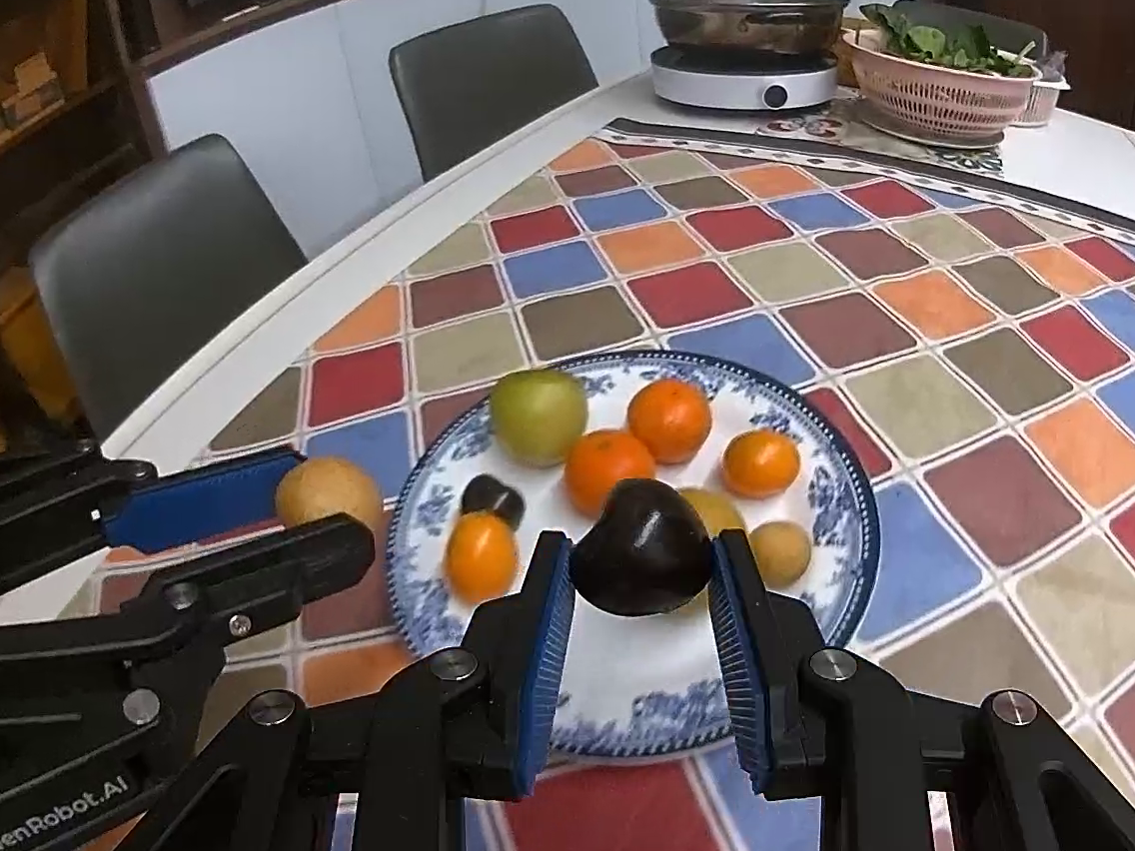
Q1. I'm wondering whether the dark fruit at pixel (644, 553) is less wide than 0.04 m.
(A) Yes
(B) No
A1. A

